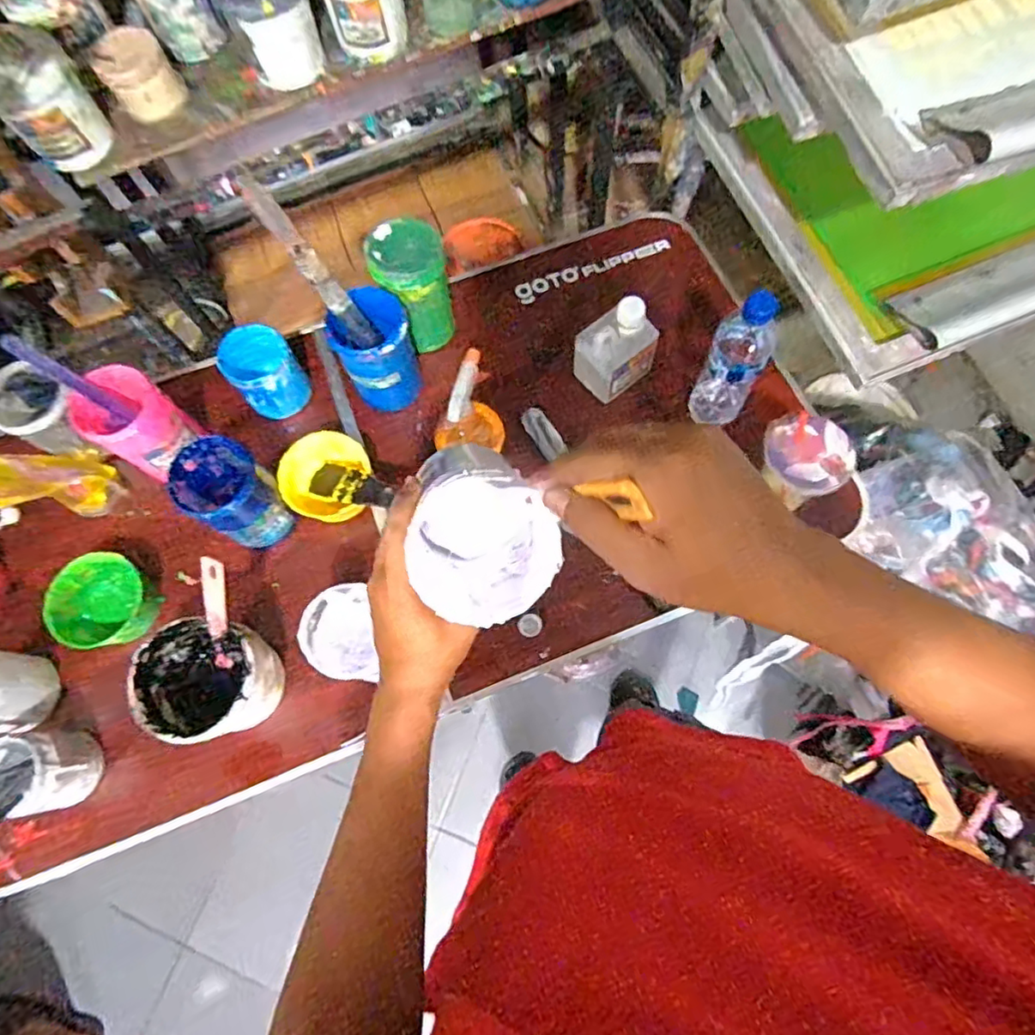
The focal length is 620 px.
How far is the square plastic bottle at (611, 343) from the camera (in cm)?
82.0
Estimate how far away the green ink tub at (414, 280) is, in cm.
83.1
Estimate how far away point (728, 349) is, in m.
0.714
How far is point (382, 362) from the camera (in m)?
0.764
